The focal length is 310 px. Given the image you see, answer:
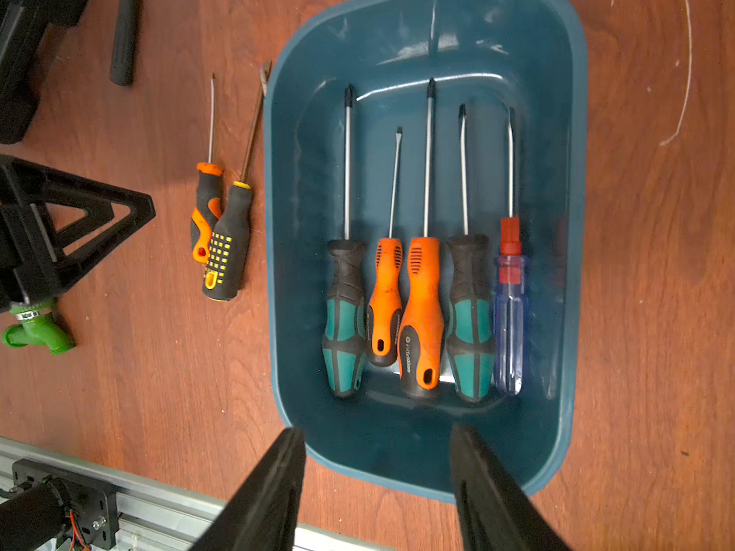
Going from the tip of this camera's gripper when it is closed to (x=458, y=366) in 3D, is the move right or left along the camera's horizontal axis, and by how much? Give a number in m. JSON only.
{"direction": "right", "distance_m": 0.051}

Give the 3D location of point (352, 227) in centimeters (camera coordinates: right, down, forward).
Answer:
(-1.1, -3.4, 23.4)

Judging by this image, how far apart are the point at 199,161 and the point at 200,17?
0.116 metres

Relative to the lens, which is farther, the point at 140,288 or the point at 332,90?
the point at 140,288

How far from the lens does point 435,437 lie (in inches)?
7.75

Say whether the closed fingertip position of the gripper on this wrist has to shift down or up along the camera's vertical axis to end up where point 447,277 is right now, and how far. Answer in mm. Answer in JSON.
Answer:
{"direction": "up", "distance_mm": 49}

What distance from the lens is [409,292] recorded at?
0.209m

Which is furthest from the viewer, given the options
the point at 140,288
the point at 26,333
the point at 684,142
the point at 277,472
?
the point at 26,333

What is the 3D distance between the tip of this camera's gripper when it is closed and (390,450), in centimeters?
10.8

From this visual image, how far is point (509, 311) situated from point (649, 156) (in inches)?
4.45

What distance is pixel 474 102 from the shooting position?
195 millimetres

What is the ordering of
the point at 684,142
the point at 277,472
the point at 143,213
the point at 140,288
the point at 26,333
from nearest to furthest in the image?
the point at 277,472 < the point at 684,142 < the point at 143,213 < the point at 140,288 < the point at 26,333

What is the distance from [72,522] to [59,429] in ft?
0.336

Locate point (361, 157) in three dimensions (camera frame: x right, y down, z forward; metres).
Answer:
(-0.004, -0.081, 0.227)

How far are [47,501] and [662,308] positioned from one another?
0.629 meters

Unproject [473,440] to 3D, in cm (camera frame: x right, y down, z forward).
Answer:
(3.0, 4.3, 8.6)

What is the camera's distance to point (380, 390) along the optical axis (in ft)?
0.763

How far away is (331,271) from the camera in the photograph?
23.6cm

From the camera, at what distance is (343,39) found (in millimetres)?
180

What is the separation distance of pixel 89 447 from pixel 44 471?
8.5 centimetres

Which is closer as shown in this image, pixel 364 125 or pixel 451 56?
pixel 451 56

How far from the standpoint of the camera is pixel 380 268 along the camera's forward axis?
0.710 feet

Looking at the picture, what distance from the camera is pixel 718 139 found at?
15.5 centimetres

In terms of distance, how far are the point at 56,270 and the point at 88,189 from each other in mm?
48

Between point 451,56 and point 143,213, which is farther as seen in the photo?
point 143,213

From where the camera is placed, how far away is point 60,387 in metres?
0.399

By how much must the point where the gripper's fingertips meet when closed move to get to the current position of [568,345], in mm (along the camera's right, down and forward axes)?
(84, -21, 37)
